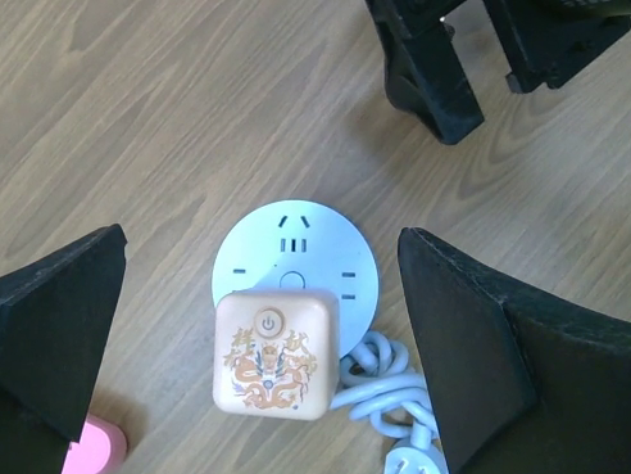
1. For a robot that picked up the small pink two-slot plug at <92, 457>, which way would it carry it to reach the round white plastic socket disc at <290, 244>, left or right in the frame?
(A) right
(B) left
(A) right
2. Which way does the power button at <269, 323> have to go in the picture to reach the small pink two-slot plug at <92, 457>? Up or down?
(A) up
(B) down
(B) down
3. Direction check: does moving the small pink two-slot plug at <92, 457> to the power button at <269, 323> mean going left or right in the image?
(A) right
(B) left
(A) right
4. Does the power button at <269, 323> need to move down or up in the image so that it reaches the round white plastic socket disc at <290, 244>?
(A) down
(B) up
(B) up
